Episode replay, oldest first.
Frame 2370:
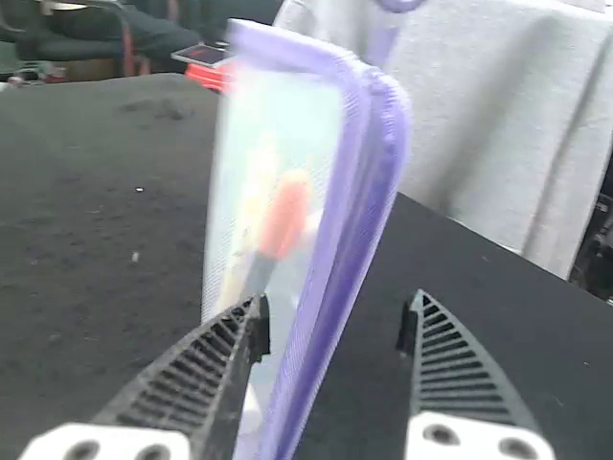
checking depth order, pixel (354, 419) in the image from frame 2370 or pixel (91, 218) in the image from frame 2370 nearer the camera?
pixel (354, 419) in the image from frame 2370

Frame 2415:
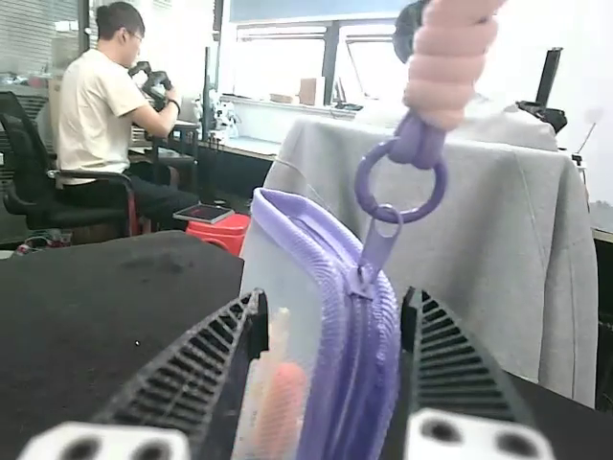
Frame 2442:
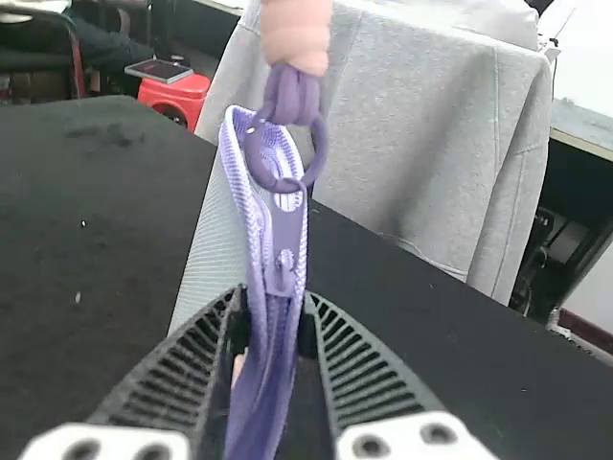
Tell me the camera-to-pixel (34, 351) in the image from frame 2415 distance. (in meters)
0.394m

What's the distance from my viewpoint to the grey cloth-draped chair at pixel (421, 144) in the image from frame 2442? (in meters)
0.617m

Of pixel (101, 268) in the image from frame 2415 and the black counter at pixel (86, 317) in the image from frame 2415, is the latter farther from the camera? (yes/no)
no

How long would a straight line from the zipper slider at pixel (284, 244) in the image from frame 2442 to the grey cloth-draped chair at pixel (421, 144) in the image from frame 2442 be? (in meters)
0.522m

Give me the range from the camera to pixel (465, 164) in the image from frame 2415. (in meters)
0.612m

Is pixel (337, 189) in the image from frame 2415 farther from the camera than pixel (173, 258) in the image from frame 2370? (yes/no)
yes

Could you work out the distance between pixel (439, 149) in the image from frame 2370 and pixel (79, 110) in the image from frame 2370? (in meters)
0.468m

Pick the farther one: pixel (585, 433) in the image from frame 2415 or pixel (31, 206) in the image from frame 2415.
pixel (31, 206) in the image from frame 2415

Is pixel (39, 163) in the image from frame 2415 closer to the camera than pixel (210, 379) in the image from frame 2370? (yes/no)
no

